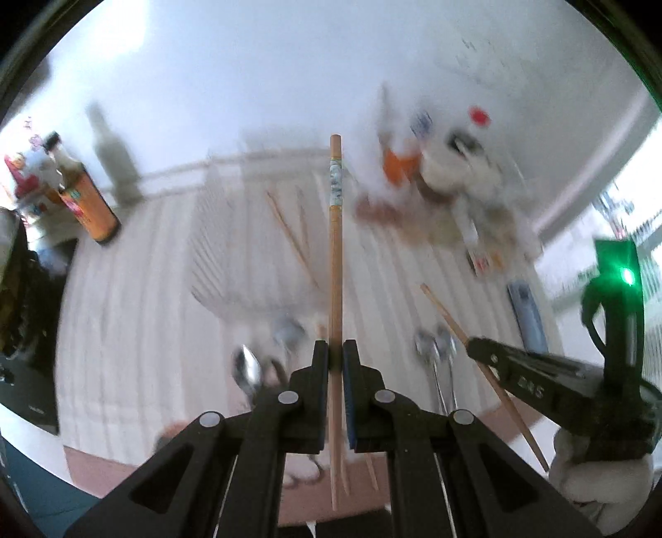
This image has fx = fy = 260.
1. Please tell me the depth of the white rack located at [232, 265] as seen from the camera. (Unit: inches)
Close to 13.7 in.
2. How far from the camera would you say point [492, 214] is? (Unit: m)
About 0.412 m from the camera.
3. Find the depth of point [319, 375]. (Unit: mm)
Maybe 94 mm.
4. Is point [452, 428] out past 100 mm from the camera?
No.
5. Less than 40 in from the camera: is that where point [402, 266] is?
Yes.
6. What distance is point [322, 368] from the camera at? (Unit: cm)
It's 9.9 cm away.
